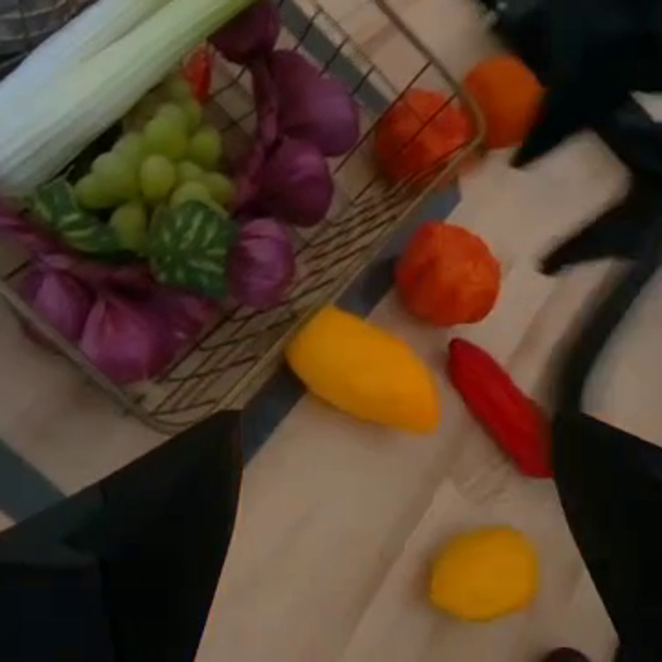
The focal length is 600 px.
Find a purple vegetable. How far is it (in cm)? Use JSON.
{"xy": [262, 260], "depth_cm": 32.3}
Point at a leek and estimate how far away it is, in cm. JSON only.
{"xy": [21, 146], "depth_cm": 28.6}
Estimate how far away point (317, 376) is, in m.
0.37
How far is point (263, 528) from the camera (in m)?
0.36
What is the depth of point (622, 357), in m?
0.56
